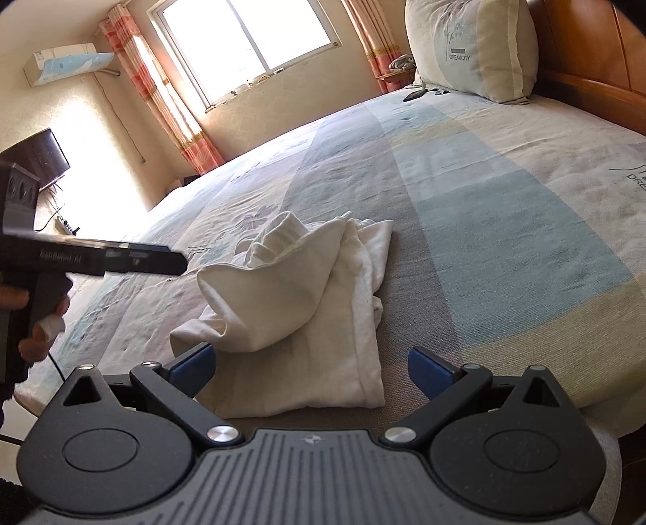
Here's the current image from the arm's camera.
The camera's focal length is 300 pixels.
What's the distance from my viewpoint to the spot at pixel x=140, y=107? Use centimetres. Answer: 229.9
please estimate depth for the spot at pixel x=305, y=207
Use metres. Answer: 0.531
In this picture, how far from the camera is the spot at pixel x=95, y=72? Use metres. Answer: 1.813
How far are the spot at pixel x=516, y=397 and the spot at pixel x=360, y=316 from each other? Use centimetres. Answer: 17.8
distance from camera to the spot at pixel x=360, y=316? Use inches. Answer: 9.4
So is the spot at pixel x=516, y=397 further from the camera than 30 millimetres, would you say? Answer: Yes
